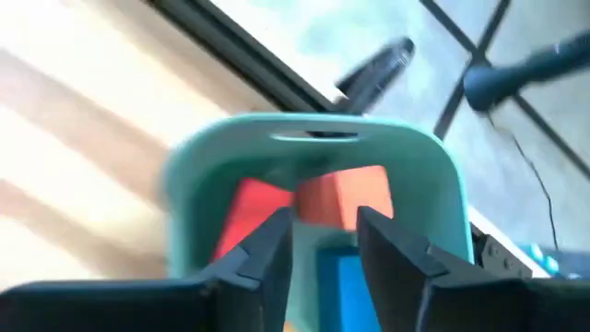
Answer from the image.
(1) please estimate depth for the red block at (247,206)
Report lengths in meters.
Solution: around 0.17 meters
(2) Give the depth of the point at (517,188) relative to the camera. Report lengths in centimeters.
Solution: around 155 centimeters
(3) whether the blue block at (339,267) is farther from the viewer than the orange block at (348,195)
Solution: yep
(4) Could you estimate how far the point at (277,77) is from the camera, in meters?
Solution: around 0.20 meters
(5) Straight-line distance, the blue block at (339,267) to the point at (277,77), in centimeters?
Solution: around 13 centimeters
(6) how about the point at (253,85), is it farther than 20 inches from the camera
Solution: nope
